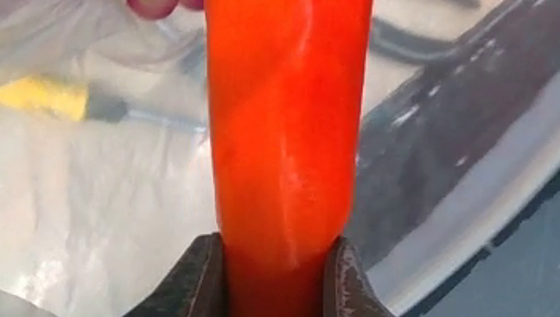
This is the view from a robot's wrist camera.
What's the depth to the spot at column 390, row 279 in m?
Relative to the camera, the spot at column 390, row 279 sits at a depth of 0.407 m.
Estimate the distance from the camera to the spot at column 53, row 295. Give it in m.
Along the camera's viewing axis, the spot at column 53, row 295 is 0.346 m out.
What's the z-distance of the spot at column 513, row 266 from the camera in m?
The estimated depth of the spot at column 513, row 266 from the camera is 0.438 m.
